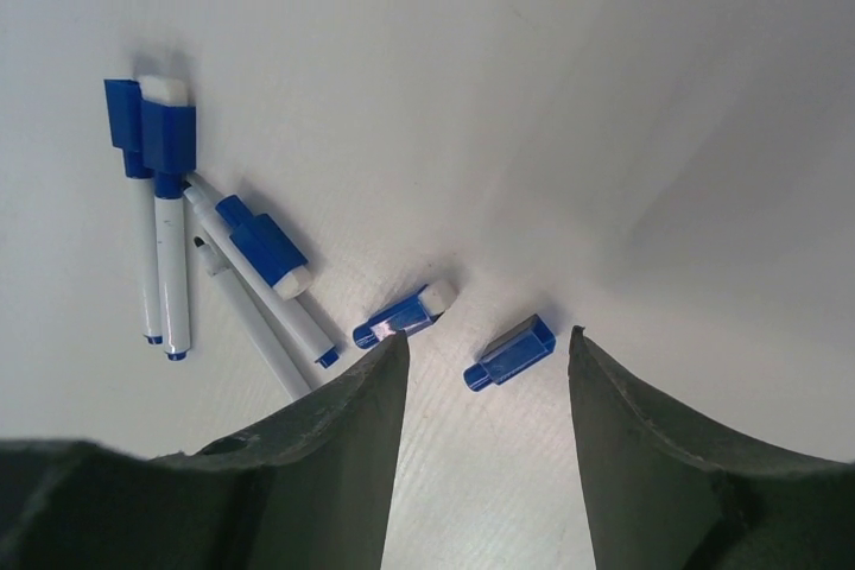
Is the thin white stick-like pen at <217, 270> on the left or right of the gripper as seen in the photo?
left
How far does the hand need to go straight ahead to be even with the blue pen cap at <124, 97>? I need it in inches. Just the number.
3.1
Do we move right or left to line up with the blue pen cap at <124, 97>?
left
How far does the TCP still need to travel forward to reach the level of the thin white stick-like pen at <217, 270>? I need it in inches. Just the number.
1.8
